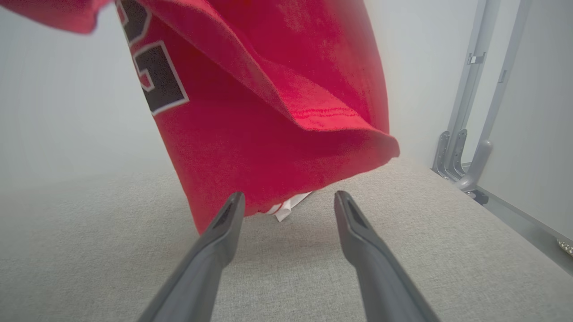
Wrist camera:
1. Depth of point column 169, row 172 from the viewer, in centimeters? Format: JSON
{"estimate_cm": 42.6}
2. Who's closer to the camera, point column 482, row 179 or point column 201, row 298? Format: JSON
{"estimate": "point column 201, row 298"}
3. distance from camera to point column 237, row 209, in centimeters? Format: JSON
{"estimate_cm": 9.5}
